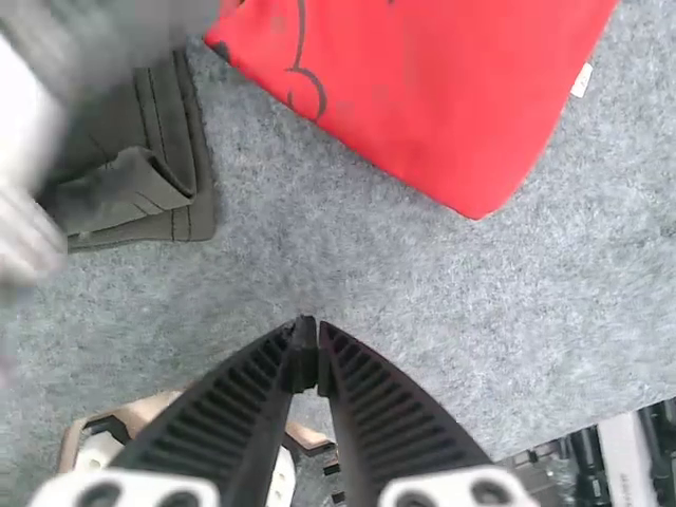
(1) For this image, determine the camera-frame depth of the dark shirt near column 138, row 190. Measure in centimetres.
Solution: 21.4 cm
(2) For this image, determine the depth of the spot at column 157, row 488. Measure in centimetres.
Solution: 7.1 cm
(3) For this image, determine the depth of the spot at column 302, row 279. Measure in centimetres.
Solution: 23.6 cm
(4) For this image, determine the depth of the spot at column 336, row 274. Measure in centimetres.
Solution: 23.8 cm
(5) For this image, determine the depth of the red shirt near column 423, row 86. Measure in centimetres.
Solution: 20.1 cm
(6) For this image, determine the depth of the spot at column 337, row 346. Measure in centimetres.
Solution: 12.2 cm
